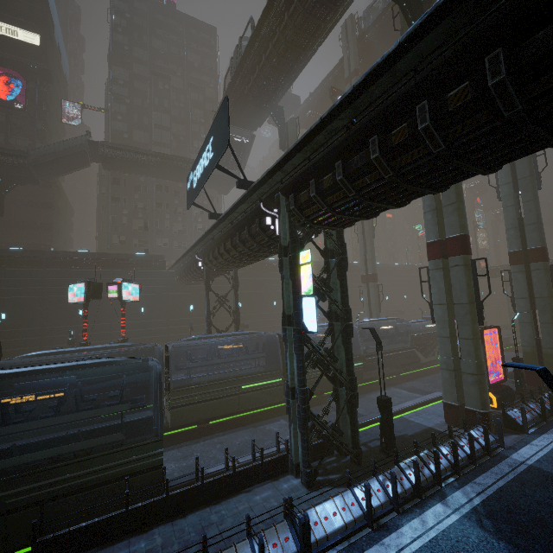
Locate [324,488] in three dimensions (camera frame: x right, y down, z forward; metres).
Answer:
(1.82, 8.05, 10.49)

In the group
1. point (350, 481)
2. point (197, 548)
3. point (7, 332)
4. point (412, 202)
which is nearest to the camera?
point (197, 548)

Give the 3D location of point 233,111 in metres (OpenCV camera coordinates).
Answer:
(-4.89, -18.83, 31.62)

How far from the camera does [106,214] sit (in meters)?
44.6

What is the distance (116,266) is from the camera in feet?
106

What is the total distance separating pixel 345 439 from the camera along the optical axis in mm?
12531

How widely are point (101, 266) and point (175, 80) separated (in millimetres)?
38481

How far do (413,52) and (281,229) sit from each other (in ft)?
24.6

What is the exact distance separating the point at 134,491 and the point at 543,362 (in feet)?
86.5

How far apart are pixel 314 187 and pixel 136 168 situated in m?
36.2

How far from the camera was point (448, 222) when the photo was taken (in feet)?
50.0

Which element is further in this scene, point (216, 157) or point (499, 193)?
point (499, 193)

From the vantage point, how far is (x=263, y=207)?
1280cm

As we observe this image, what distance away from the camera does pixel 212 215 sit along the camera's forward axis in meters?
15.7

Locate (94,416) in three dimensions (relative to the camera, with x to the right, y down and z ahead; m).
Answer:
(-6.47, 4.96, 9.84)

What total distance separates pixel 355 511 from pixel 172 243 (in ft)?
145

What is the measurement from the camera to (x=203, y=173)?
13320 millimetres

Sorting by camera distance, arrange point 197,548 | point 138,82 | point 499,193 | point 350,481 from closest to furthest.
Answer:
point 197,548
point 350,481
point 499,193
point 138,82

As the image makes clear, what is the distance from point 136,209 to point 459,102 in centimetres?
4715

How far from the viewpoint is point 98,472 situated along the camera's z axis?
954 cm

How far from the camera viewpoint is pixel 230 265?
68.2 ft

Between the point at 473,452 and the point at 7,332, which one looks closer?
the point at 473,452

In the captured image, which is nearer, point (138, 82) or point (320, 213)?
point (320, 213)
